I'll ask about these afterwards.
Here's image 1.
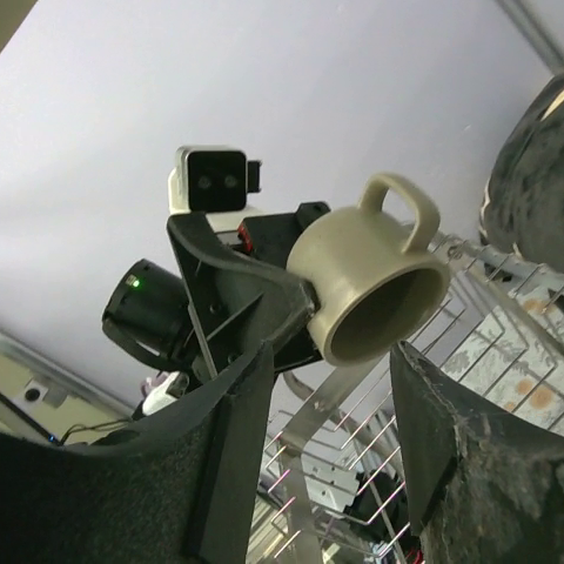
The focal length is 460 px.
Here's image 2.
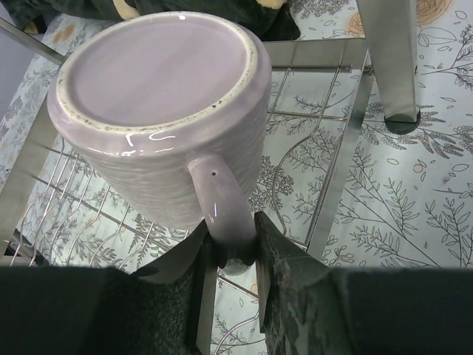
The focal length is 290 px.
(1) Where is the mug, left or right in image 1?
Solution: right
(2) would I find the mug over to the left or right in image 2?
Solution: left
